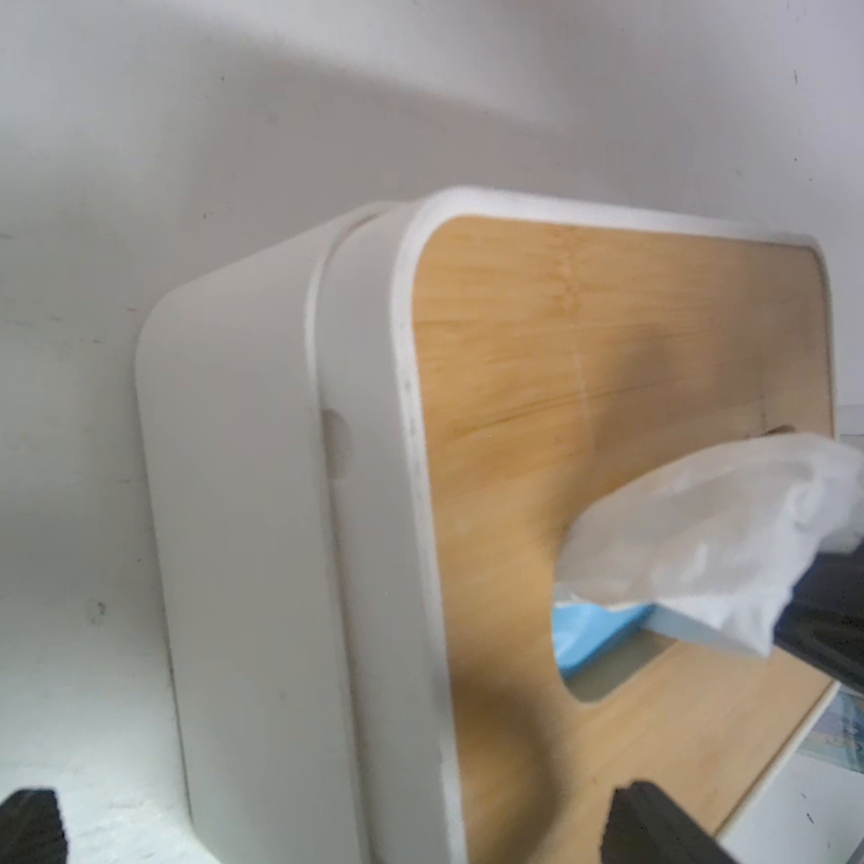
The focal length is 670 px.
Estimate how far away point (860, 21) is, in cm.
52.6
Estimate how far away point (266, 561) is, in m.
0.104
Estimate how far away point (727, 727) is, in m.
0.143
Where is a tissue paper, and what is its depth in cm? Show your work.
Position in the image: (703, 540)
Edge pixels: (687, 640), (742, 441)
Apparent size = √((742 - 687)² + (640 - 441)²) = 206 px
Actual size ≈ 3.4 cm
Distance = focal length × actual size / apparent size = 670 × 3.4 / 206 = 11.1 cm
